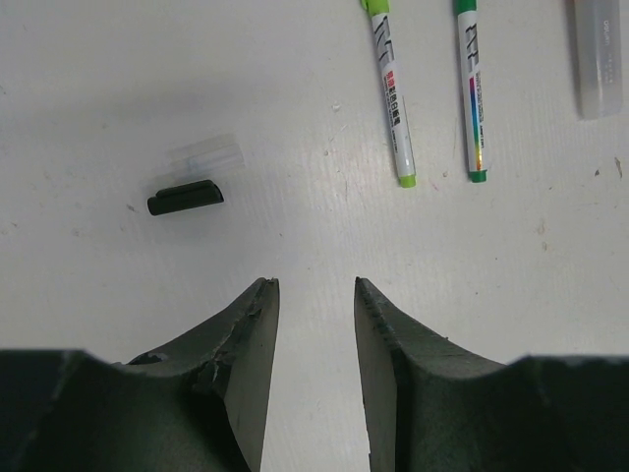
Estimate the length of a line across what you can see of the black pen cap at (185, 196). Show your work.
True size ≈ 4.1 cm
Endpoints: (148, 204), (219, 190)
Size in pixels = √((219 - 148)² + (204 - 190)²) = 72 px
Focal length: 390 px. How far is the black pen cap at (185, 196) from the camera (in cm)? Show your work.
Depth = focal length · true size / size in pixels = 390 · 4.1 / 72 = 22.2 cm
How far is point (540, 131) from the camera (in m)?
0.249
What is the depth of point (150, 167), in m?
0.223
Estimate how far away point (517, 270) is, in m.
0.267
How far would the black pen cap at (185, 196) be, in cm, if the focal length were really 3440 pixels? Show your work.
Depth = focal length · true size / size in pixels = 3440 · 4.1 / 72 = 195.9 cm
